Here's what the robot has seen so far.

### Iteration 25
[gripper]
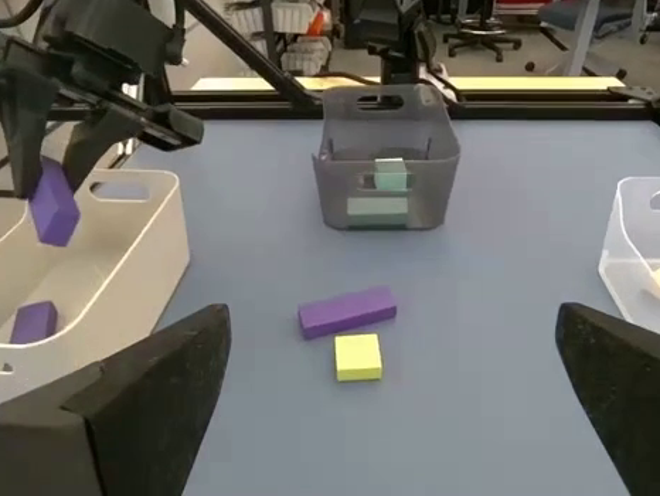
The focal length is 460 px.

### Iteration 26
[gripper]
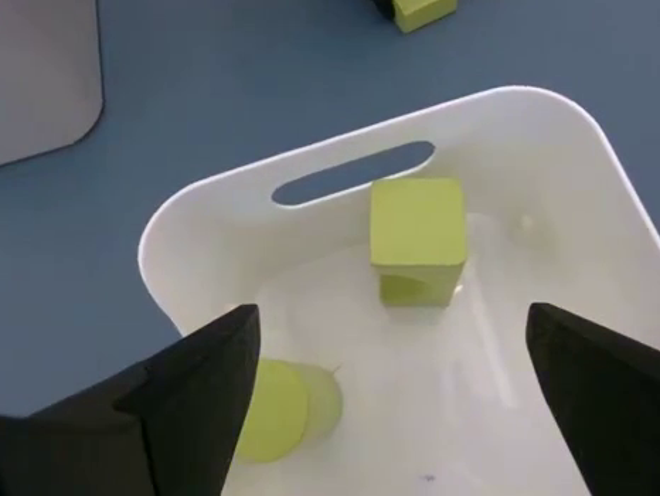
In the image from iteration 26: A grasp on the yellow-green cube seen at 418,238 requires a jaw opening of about 0.029m.
